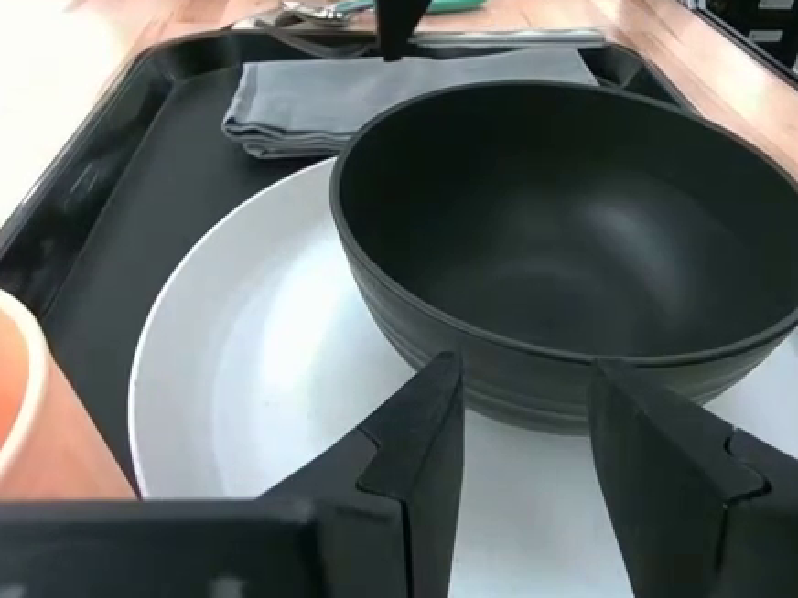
Is the bowl located at <579, 240> left or right of the gripper, and by how much, in m? Answer in a sentence.
Relative to the jaws, the side-to-side position of the bowl located at <579, 240> is 0.033 m to the right.

Robot, how far forward along the approach axis is the bowl located at <579, 240> from your fingertips, in m? Answer in a sentence.
Projected onto the approach axis, the distance from the fingertips to the bowl located at <579, 240> comes to 0.140 m.

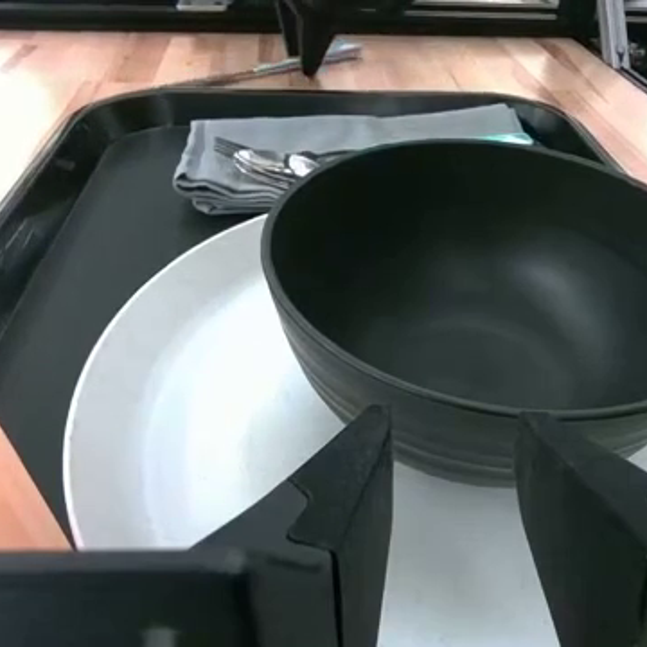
Is the bowl located at <504, 290> left or right of the gripper, and by how much, in m? Answer in a sentence.
Relative to the jaws, the side-to-side position of the bowl located at <504, 290> is 0.033 m to the right.

Robot, how far forward along the approach axis is the bowl located at <504, 290> from your fingertips, in m? Answer in a sentence.
Projected onto the approach axis, the distance from the fingertips to the bowl located at <504, 290> comes to 0.146 m.

